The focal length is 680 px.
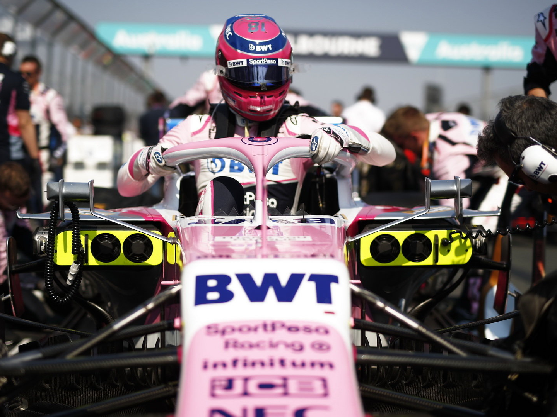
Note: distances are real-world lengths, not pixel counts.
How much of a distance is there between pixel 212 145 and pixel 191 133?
3.57 ft

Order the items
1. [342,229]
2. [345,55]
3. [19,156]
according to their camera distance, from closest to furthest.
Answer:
[342,229] → [19,156] → [345,55]

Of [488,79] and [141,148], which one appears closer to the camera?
[141,148]

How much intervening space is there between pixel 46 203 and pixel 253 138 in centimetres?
656

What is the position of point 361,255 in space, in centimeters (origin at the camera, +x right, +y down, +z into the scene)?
(34, 19, 283)

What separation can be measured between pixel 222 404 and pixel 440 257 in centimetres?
149

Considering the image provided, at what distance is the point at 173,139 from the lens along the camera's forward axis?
3.88m

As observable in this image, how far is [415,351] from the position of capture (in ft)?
9.40

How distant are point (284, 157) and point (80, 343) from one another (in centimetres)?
117

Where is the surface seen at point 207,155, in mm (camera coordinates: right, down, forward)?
(-304, -228, 2886)

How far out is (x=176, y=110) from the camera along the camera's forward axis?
261 inches

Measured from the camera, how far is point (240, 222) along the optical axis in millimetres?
2580

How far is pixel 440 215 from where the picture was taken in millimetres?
2957

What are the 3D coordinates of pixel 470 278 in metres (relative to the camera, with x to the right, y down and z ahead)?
(1.41, 0.52, 5.08)

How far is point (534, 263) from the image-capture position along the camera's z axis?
4.41 m

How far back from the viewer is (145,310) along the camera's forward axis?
7.02 feet

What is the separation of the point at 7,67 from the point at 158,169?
3.74 metres

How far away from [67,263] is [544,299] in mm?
1822

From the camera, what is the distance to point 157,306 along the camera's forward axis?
7.39 feet

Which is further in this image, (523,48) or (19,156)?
(523,48)

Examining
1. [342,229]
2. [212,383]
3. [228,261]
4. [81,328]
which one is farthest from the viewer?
[81,328]

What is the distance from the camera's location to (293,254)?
2.18 meters

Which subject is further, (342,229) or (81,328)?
(81,328)
